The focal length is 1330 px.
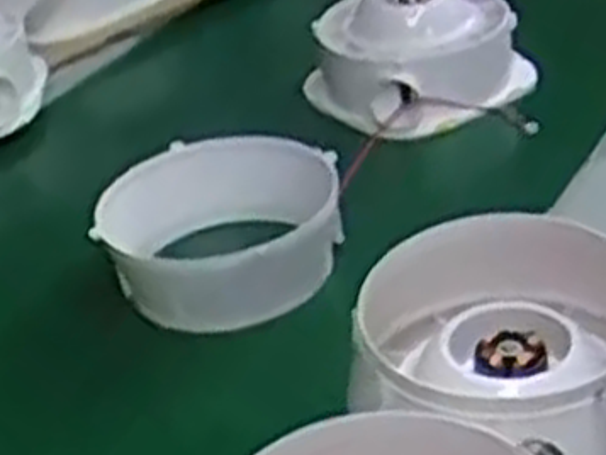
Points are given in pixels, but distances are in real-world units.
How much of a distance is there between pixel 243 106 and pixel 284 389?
26.6 cm

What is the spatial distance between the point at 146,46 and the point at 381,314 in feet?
1.90

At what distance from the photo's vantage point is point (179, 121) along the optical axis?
3.628ft

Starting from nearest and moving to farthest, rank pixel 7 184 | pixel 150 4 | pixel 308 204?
pixel 308 204 → pixel 7 184 → pixel 150 4

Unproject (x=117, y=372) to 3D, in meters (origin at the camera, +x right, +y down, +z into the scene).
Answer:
(-0.140, 0.110, 1.018)

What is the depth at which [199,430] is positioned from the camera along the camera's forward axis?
102.4 cm

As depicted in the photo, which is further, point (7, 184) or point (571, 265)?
point (7, 184)

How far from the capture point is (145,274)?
2.244 feet

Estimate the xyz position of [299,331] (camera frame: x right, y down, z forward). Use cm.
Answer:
(-0.2, 7.6, 96.9)

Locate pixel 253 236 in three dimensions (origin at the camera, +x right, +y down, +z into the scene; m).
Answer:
(-0.027, 0.005, 0.739)

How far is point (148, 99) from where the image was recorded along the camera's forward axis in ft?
3.58

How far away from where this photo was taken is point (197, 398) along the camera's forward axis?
101.6 cm

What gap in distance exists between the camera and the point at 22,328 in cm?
99.9

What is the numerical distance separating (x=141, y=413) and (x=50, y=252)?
0.476ft

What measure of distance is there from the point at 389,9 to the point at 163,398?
35.3 cm

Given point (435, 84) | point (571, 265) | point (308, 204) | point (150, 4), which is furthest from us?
point (150, 4)

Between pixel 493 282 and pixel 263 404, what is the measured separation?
49.6 cm

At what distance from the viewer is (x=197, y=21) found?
110.3cm

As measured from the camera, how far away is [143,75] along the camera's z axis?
1.08 metres

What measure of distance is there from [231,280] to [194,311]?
0.03m

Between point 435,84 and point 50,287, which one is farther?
point 50,287

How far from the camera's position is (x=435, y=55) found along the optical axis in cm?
84.4

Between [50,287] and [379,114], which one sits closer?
[379,114]
